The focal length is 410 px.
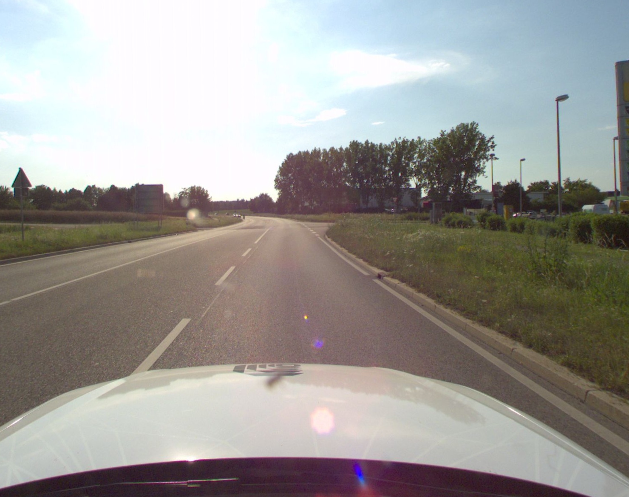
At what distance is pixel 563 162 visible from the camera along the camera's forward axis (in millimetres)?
24643

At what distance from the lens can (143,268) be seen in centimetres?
1133

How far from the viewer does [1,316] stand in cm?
583

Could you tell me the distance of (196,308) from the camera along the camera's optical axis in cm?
660

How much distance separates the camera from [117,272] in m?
10.5

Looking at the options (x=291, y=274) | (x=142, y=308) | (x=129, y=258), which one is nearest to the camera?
(x=142, y=308)

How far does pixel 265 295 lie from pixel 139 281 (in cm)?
331

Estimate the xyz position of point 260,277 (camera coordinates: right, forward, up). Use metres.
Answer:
(-1.35, 9.88, -0.68)

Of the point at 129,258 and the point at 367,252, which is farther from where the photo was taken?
the point at 129,258

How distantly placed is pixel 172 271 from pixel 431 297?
263 inches

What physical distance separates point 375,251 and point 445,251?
2.21 m

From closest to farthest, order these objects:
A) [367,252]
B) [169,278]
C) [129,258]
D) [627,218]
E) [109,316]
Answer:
1. [109,316]
2. [169,278]
3. [367,252]
4. [129,258]
5. [627,218]

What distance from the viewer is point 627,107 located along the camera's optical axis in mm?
16262

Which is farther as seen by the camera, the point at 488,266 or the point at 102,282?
the point at 488,266

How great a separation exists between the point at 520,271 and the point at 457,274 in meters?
1.77

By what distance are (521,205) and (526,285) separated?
69882 mm

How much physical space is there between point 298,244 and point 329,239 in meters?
2.38

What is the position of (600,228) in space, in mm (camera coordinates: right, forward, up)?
(10143, 16423, 778)

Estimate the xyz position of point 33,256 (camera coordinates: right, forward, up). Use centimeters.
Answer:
(-1004, 1357, -32)

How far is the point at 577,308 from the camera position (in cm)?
567

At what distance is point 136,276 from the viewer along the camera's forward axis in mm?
9833

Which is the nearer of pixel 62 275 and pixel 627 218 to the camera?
pixel 62 275

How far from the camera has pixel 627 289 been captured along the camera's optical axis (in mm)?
5813
